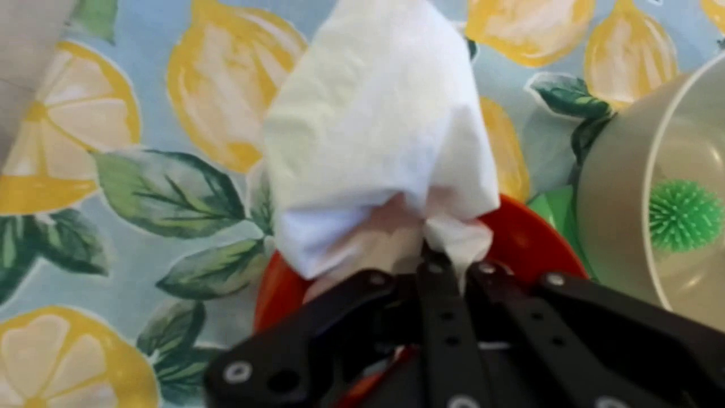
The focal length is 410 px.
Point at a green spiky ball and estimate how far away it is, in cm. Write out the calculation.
Location: (686, 207)
Edge pixels: (686, 180), (686, 250)
Apparent size = 250 - 180 = 70 px
True size: about 3.6 cm
Depth = focal length * true size / apparent size = 410 * 3.6 / 70 = 21.1 cm
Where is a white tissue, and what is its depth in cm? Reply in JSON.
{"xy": [381, 168], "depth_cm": 13.9}
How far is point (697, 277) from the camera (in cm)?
23.4
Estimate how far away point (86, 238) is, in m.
0.172
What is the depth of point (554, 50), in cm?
22.7
